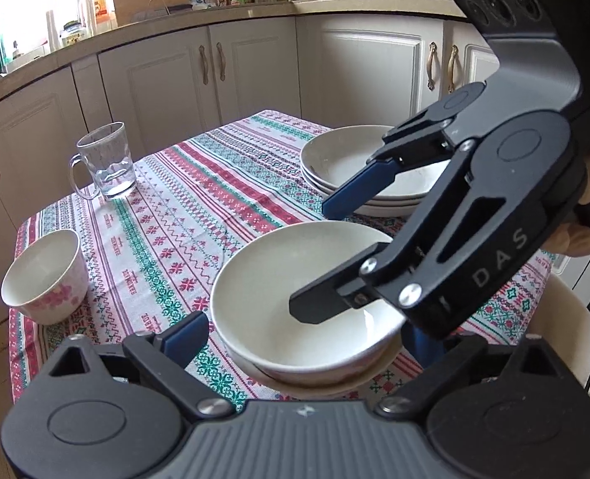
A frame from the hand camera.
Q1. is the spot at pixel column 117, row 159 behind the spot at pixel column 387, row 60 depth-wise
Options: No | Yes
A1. No

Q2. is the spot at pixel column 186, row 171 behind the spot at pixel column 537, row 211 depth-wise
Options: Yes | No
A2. Yes

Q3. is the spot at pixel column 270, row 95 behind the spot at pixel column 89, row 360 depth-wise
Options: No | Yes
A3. Yes

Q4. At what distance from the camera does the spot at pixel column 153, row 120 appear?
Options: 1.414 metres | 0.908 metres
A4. 0.908 metres

